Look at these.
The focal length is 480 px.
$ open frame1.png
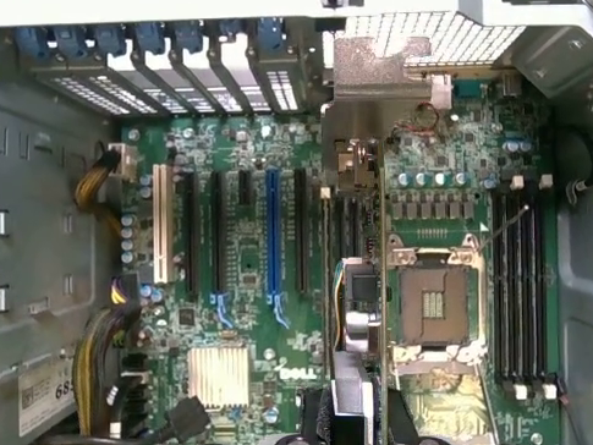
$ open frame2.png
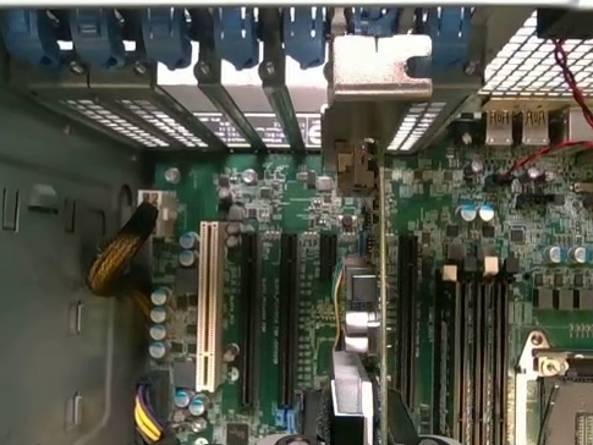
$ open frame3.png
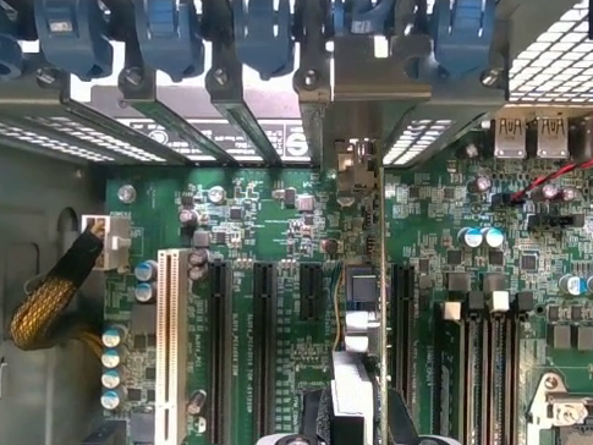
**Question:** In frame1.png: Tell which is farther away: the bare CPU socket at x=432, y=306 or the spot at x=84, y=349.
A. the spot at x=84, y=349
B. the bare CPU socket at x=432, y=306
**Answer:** B. the bare CPU socket at x=432, y=306

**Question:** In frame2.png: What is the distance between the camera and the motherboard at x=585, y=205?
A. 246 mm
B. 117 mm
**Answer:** A. 246 mm

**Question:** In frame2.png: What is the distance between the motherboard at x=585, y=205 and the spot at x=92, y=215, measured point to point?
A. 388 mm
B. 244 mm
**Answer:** B. 244 mm

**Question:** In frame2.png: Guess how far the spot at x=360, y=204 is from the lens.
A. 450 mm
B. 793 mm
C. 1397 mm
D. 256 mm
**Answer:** D. 256 mm

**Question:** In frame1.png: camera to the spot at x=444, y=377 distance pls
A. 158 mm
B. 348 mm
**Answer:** B. 348 mm

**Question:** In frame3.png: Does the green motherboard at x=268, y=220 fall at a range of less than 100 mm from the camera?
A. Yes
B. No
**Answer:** B. No

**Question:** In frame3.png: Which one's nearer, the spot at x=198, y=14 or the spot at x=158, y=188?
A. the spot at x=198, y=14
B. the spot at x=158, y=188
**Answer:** A. the spot at x=198, y=14

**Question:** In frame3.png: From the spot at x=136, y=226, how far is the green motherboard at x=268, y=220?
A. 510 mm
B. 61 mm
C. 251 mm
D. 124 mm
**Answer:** B. 61 mm

